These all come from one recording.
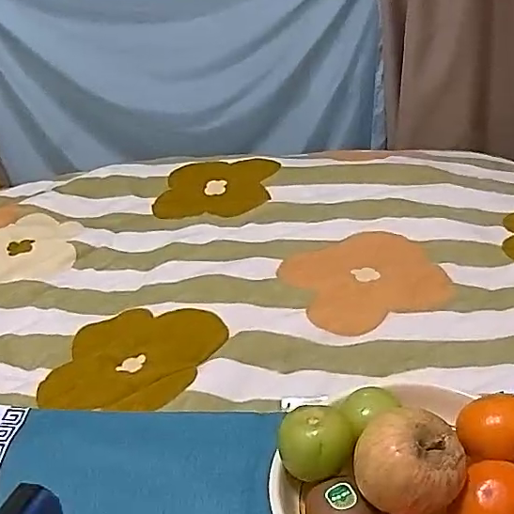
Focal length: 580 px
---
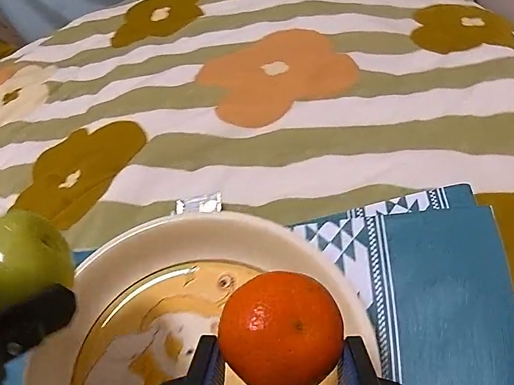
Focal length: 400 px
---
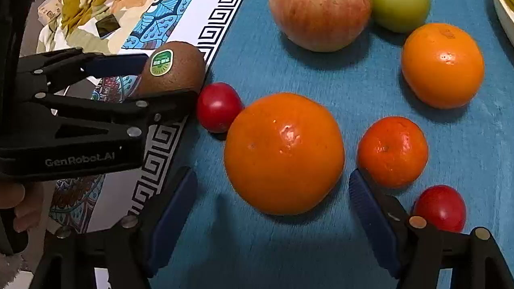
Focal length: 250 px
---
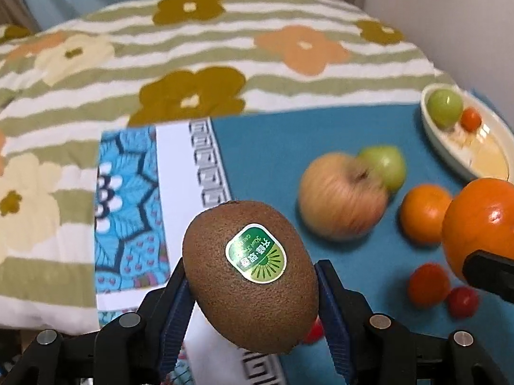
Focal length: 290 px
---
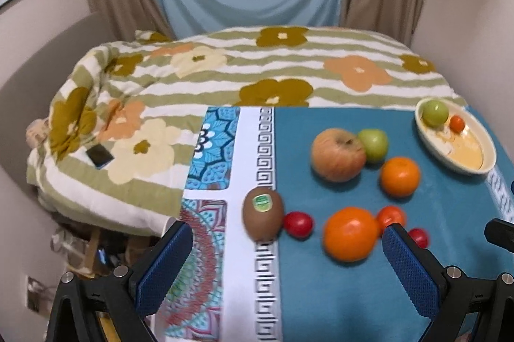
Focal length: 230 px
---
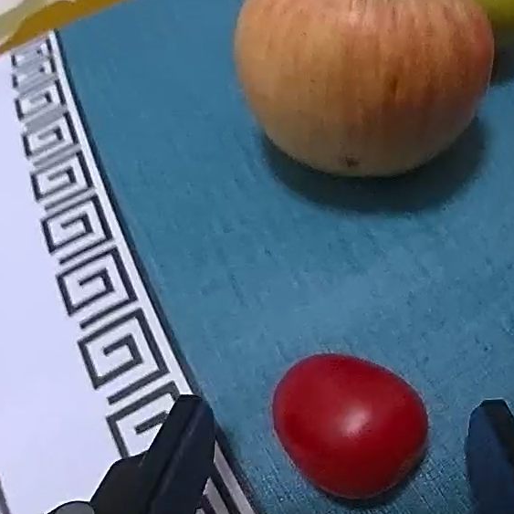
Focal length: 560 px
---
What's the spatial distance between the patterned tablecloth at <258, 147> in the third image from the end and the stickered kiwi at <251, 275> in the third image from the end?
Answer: 22.3 centimeters
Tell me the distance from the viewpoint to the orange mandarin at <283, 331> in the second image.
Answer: 10.2 centimeters
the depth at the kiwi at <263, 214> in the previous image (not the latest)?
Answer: 23.9 centimeters
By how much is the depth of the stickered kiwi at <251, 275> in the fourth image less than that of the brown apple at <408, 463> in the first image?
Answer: 24.0 centimeters
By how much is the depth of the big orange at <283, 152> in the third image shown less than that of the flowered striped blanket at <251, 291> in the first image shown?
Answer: 85.1 centimeters
